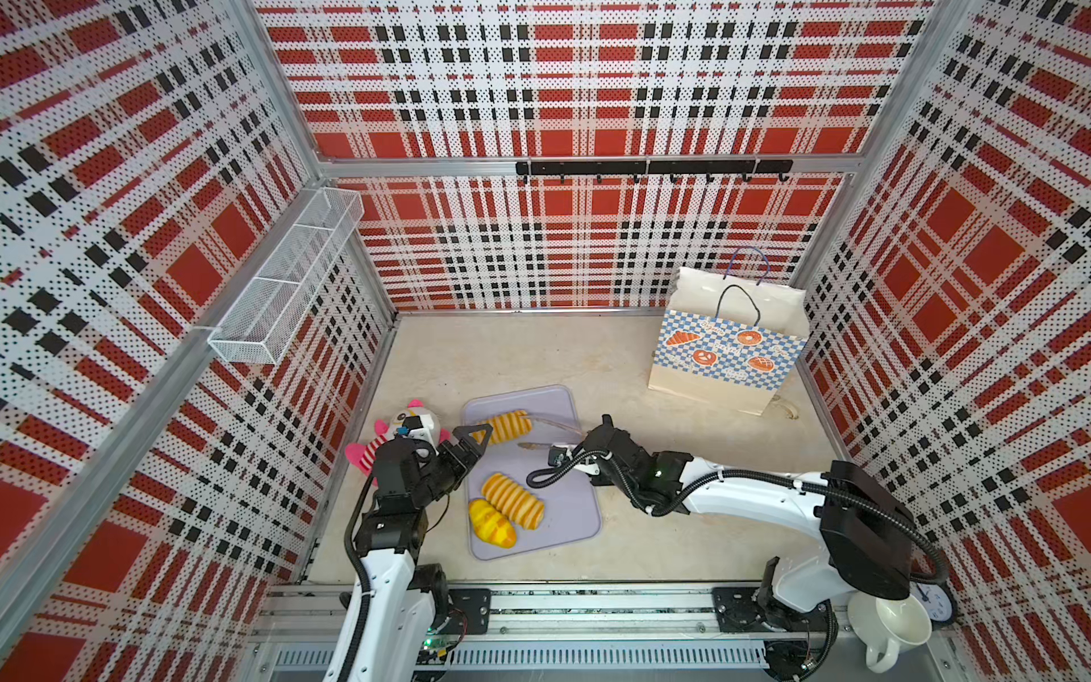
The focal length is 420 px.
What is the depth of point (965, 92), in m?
0.699
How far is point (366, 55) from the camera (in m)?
0.765
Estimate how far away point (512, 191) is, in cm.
98.5
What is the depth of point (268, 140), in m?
0.788
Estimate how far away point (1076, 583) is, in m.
0.555
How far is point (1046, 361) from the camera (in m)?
0.583
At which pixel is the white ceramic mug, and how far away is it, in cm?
(886, 660), 64.8 cm
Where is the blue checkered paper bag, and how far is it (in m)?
(729, 338), 0.865 m
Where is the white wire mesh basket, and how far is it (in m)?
(259, 328), 0.692 m
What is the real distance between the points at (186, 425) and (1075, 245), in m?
1.261
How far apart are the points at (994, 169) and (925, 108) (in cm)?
21.0
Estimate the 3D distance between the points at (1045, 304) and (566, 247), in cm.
89.3
